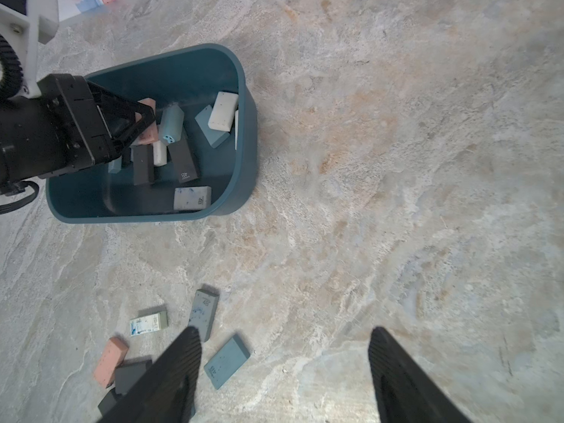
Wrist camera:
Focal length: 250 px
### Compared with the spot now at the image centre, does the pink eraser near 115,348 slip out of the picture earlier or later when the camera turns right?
earlier

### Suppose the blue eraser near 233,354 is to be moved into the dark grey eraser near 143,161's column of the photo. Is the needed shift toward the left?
yes

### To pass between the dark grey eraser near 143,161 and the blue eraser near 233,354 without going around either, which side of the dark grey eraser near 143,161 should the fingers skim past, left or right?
right

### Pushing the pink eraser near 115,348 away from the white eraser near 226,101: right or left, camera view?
left

